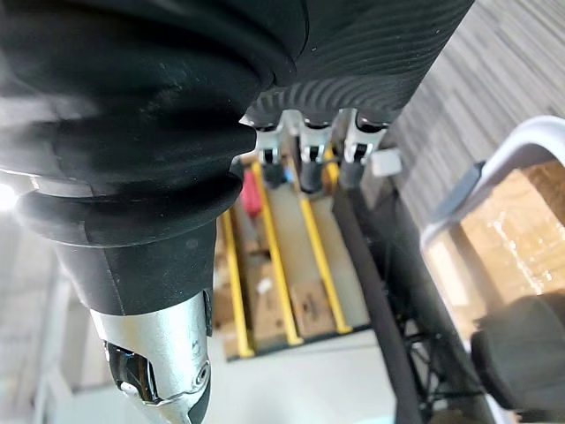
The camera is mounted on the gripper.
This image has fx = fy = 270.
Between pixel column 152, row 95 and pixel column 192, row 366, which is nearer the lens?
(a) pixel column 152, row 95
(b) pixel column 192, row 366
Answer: (a)
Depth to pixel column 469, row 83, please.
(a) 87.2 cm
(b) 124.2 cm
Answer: (a)
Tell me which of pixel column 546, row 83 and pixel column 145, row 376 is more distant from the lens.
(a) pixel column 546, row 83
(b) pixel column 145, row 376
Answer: (a)
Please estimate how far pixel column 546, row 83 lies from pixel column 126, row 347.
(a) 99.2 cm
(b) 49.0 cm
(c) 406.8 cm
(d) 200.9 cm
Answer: (a)
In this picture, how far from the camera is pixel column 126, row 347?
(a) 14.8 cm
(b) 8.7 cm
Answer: (b)
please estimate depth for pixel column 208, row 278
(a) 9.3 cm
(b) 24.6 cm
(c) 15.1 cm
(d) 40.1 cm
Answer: (a)
